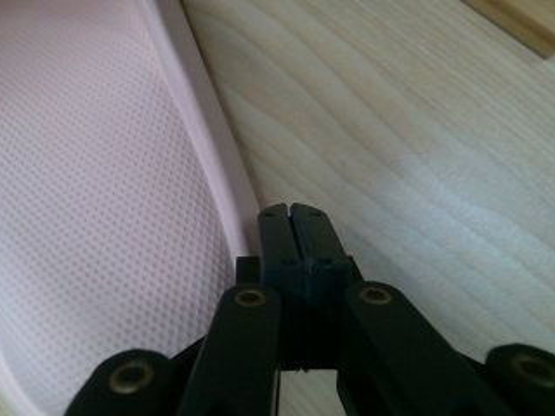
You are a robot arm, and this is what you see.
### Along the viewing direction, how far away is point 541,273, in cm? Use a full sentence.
Looking through the camera, point 541,273 is about 12.8 cm away.

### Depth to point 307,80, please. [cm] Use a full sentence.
The z-distance from the camera to point 307,80 is 14.1 cm.

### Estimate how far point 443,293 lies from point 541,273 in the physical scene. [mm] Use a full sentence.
Point 443,293 lies at a distance from point 541,273 of about 34 mm.

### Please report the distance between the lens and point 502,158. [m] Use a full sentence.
Along the camera's viewing axis, point 502,158 is 0.136 m out.

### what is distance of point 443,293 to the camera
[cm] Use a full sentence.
The estimated depth of point 443,293 from the camera is 12.7 cm.

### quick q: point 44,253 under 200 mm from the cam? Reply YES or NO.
YES

